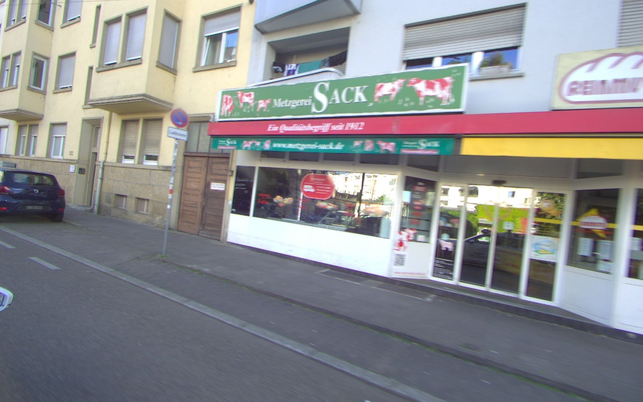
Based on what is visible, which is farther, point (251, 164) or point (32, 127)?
point (32, 127)

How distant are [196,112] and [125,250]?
5096 millimetres

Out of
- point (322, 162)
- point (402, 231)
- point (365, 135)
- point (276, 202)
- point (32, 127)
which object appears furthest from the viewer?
point (32, 127)

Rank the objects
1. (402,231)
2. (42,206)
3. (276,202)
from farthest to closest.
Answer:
(42,206) → (276,202) → (402,231)

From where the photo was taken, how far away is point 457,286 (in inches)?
280

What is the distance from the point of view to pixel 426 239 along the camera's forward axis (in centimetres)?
744

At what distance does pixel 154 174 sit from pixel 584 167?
12.1 m

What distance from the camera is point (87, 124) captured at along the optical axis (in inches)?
578

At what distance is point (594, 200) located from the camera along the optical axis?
8.04 meters

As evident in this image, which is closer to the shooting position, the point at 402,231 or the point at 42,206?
the point at 402,231

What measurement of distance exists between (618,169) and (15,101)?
23108 millimetres

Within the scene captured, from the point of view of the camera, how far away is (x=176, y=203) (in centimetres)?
1111

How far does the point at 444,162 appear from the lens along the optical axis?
7.44 m

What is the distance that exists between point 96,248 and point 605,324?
9.96 meters

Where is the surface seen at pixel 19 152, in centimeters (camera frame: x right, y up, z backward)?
(-1699, 307, -1851)

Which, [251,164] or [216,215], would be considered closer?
[251,164]

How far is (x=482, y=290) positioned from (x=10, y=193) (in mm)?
12393

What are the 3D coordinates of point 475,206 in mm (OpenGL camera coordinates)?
(7420, 178, -16086)

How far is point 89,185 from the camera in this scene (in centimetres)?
1487

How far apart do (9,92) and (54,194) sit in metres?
11.4

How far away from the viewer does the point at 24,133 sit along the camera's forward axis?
18.3m

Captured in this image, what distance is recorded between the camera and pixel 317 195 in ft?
26.9

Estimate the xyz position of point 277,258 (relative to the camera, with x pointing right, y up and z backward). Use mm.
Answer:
(-1171, -1201, -8444)
